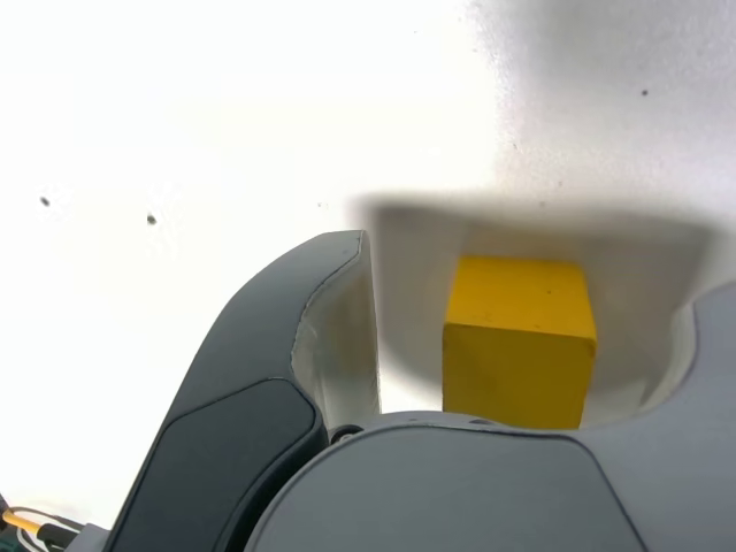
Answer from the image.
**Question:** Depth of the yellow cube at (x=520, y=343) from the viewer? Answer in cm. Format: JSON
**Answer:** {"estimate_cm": 11.7}

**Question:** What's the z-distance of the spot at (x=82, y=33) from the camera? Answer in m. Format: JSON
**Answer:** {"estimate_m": 0.155}

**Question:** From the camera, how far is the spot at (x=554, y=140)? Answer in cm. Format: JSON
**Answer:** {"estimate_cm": 12.8}

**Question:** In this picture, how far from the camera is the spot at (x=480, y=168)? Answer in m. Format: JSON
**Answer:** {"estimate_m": 0.139}

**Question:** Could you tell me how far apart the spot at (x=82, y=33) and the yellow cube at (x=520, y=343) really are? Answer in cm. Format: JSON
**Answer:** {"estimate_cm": 17.7}

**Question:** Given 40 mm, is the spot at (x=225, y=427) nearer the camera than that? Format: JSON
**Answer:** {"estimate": false}

